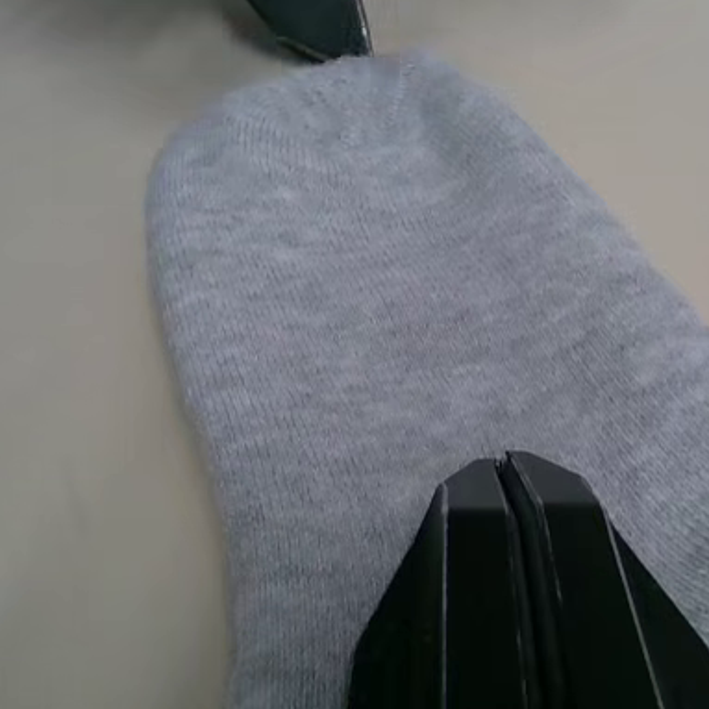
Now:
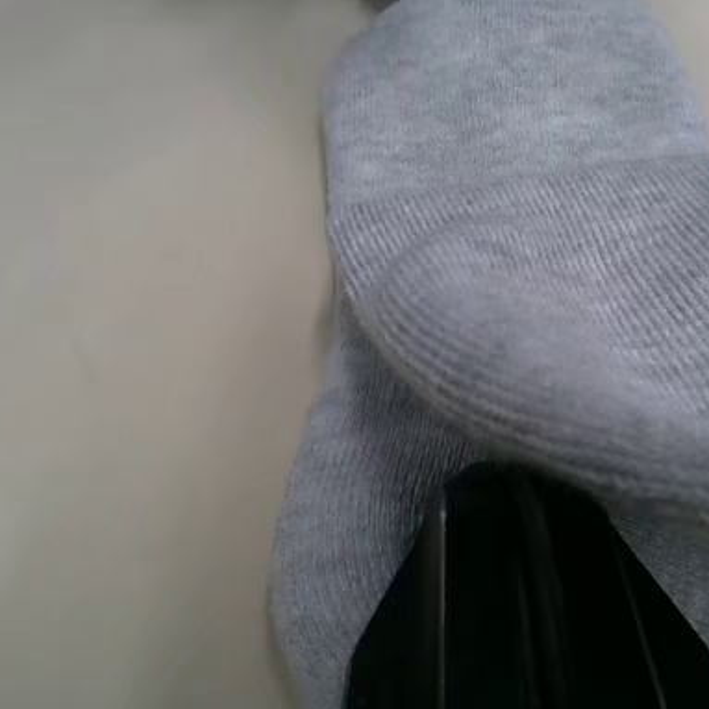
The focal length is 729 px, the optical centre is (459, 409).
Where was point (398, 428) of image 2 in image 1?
hidden
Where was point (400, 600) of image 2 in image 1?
on the gripper
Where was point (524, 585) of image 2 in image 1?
on the gripper
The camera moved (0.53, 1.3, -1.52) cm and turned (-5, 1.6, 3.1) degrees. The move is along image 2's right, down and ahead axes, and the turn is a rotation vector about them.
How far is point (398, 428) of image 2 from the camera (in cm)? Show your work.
Match in image 1: hidden, so can't triangulate
Estimated depth ≈ 10.1 cm
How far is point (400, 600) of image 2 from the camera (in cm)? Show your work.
Match in image 1: it moves with the camera, so can't triangulate
Estimated depth ≈ 6.6 cm
